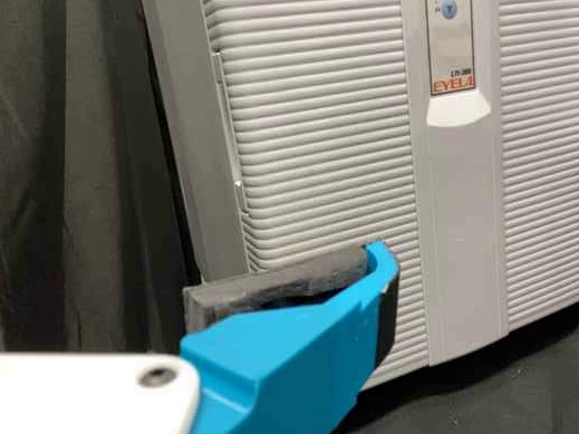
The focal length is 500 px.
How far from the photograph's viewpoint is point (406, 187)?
0.351m

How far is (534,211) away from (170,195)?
391 millimetres

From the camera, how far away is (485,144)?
36.8 centimetres

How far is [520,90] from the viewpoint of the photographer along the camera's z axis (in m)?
0.373

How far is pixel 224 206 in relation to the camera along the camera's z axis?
374 mm

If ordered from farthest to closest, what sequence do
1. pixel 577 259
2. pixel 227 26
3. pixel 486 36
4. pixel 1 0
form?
1. pixel 1 0
2. pixel 577 259
3. pixel 486 36
4. pixel 227 26

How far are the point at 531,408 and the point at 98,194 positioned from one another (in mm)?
474

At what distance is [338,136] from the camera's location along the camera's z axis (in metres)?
0.325

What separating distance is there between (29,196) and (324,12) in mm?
408

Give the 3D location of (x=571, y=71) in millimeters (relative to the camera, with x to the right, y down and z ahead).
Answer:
(224, -115, 388)

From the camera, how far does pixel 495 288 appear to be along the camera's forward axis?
1.318 feet

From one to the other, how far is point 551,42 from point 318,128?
205 mm

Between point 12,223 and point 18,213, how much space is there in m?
0.012

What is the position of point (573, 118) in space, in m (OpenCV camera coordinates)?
(0.232, -0.080, 0.400)

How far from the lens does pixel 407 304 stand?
0.372 metres

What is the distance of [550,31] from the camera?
371 millimetres

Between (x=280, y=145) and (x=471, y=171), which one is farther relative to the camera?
(x=471, y=171)

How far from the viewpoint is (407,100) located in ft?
1.104

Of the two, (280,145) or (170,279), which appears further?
(170,279)

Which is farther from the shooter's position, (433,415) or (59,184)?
(59,184)

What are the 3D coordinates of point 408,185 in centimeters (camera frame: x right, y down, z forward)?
(8.5, -2.2, 35.2)

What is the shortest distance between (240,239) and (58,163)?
0.309m

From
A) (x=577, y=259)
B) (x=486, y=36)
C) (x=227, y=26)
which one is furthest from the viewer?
(x=577, y=259)
